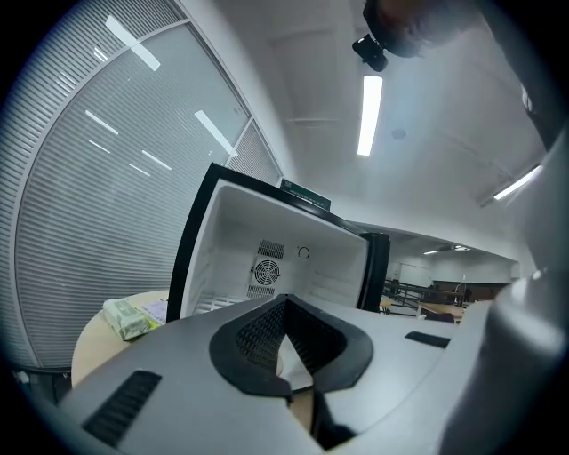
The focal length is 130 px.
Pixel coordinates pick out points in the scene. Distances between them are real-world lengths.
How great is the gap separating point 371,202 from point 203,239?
10.223ft

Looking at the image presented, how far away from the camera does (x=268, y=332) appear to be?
80 mm

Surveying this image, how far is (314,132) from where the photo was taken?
207.1cm

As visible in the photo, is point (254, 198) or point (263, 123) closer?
point (254, 198)

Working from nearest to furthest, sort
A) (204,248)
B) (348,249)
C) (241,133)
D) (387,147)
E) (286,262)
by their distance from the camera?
(204,248), (348,249), (286,262), (241,133), (387,147)

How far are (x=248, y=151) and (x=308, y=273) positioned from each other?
4.578 ft

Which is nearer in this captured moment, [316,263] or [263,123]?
[316,263]

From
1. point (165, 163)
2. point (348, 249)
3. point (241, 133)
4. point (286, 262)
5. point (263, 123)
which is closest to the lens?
point (348, 249)

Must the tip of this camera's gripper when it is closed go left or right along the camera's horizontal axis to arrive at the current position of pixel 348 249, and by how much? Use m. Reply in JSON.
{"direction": "right", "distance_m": 0.182}

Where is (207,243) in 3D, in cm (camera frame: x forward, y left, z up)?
(22.7, 13.9, -2.7)

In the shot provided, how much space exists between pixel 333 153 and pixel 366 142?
0.913m

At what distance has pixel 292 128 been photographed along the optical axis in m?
2.088

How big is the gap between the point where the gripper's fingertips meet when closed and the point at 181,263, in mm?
161

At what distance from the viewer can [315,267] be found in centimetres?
47.5

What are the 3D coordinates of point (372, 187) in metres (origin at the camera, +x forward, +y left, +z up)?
(2.533, -1.946, 0.913)

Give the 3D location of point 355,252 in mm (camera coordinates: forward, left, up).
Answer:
(345, -200, -66)

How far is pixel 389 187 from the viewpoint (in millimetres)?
2358

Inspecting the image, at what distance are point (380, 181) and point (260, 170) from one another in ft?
8.102

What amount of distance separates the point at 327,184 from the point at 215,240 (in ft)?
10.066

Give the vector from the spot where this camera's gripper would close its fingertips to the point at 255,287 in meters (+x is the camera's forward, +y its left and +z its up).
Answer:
(0.289, 0.095, -0.131)

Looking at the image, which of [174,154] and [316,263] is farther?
[174,154]

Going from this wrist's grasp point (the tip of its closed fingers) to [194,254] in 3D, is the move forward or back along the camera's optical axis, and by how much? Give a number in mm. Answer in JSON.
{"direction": "forward", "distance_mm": 60}

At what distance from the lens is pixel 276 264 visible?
43.2 centimetres

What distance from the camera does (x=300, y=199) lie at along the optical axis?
0.246 metres

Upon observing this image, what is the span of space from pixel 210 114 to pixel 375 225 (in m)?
3.093

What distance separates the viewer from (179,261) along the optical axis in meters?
0.161

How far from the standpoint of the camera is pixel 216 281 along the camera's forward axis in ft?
1.171
